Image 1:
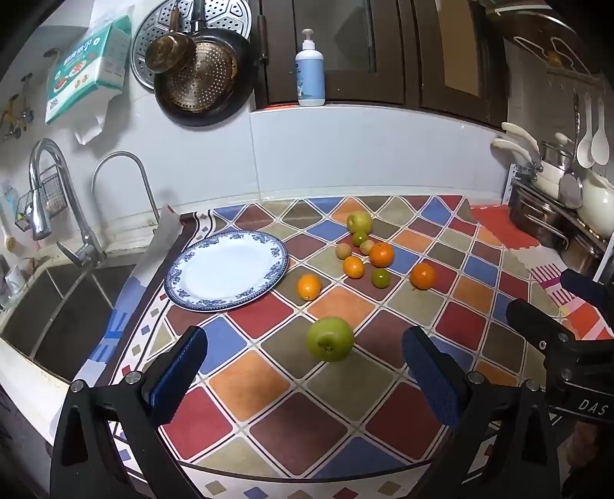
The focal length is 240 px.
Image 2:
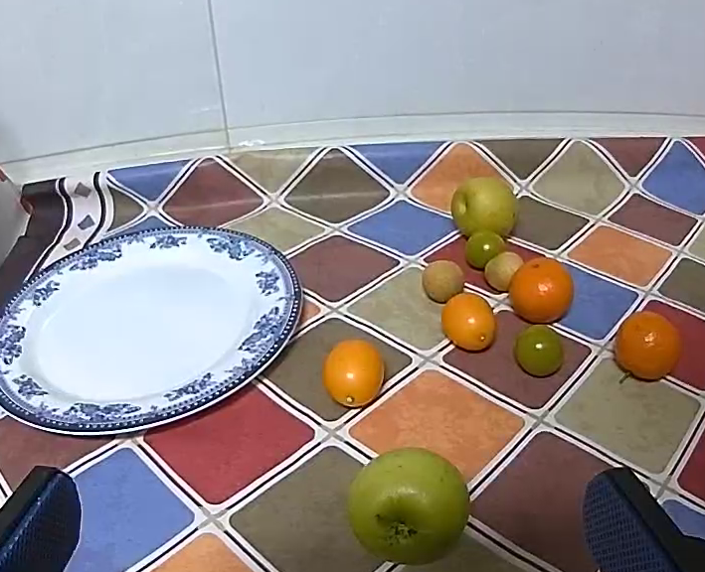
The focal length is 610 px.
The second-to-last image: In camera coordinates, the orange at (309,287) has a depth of 30.9 centimetres.
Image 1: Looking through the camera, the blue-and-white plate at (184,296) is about 32.7 centimetres away.
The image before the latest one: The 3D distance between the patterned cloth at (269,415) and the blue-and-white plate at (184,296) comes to 22.2 centimetres.
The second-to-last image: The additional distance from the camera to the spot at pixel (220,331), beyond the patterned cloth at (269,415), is 9.0 centimetres.
